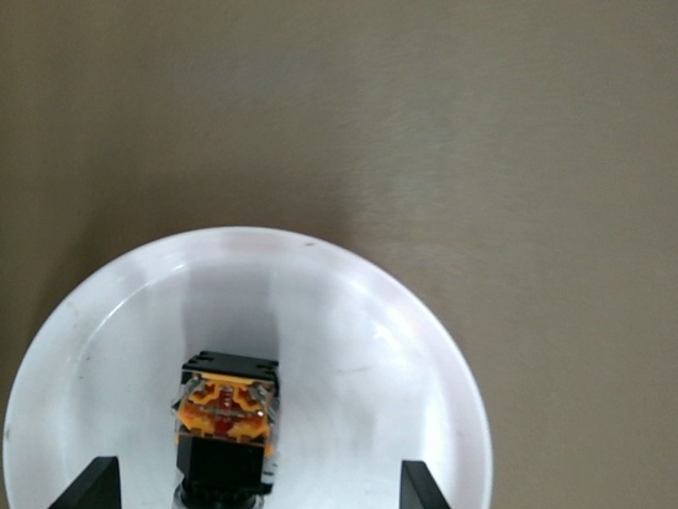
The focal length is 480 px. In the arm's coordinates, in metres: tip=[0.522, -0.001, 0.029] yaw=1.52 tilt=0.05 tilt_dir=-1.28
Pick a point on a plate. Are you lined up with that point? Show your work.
Plate: pixel (380, 388)
Where the gripper would land: (266, 463)
Error right in the image: about 0.044 m
Error up in the image: about 0.019 m
Image right, in the arm's axes = (cos(yaw), sin(yaw)) = (cos(1.52), sin(1.52)) = (0.051, 0.999)
Image up, in the arm's axes = (-sin(yaw), cos(yaw)) = (-0.999, 0.051)
Move = error right * image right + error up * image up = 0.044 * (0.051, 0.999) + 0.019 * (-0.999, 0.051) = (-0.017, 0.045) m
New position = tip + move = (0.522, -0.001) + (-0.017, 0.045) = (0.505, 0.044) m
Distance to move = sqrt((-0.017)^2 + 0.045^2) = 0.048 m
Lined up (within 0.02 m)? 0.048 >= 0.02, so no
